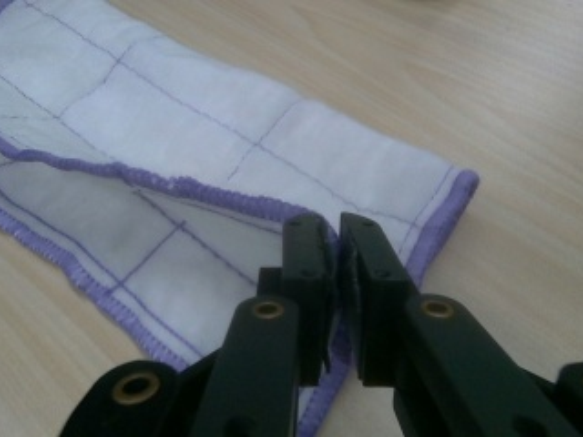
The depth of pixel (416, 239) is 15.4cm.
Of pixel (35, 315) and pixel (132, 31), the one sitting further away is pixel (132, 31).
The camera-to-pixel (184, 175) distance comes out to 18.2cm.
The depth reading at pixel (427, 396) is 6.1cm.
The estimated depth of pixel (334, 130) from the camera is 19.1cm.
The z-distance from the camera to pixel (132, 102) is 20.8cm.
